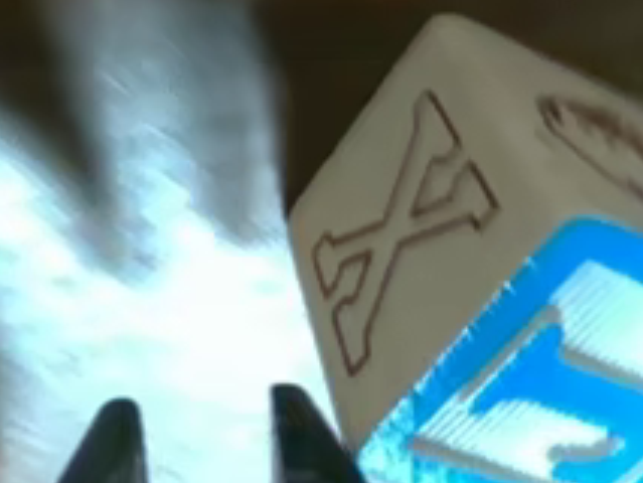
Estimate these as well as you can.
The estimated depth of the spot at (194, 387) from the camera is 4.7 in.
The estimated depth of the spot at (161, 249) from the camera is 4.1 in.
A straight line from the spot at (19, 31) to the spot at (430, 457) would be 2.0 in long.
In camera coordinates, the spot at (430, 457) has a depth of 3.5 in.
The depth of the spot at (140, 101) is 3.6 in.
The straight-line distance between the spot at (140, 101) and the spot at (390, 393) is 1.4 in.
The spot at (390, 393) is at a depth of 3.3 in.
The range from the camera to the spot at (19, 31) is 3.3 in.
